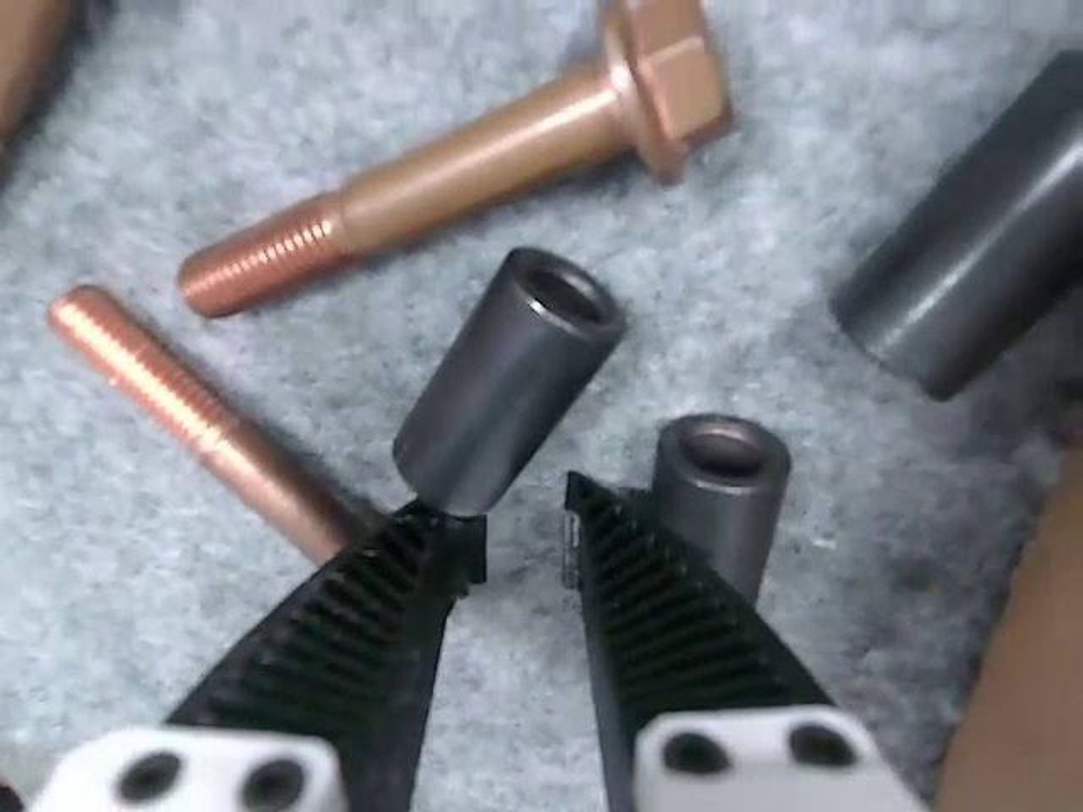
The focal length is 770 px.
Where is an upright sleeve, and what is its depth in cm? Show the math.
Position in the image: (718, 481)
Opposite edges: (650, 488), (777, 519)
Size in pixels = √((777 − 650)² + (519 − 488)²) = 131 px
True size ≈ 1.7 cm
Depth = focal length × true size / size in pixels = 770 × 1.7 / 131 = 10.0 cm
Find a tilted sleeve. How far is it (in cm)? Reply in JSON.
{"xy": [510, 381], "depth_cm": 9.3}
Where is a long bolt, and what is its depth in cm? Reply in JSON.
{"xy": [457, 180], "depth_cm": 8.7}
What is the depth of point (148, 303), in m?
0.115
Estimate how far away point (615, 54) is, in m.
0.074
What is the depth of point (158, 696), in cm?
16.6
